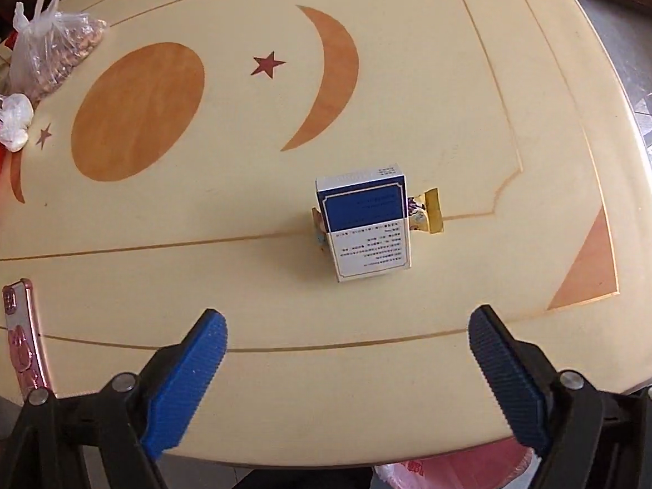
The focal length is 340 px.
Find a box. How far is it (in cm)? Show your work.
Location: (364, 207)
Endpoints: (326, 230), (407, 216)
Size in pixels = √((407 - 326)² + (230 - 216)²) = 82 px
Physical size ≈ 6.0 cm
Distance = focal length · physical size / size in pixels = 340 · 6.0 / 82 = 24.9 cm
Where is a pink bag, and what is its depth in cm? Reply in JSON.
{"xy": [460, 478], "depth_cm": 45.7}
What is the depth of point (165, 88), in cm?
33.8
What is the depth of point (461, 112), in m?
0.320
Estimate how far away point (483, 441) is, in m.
0.254
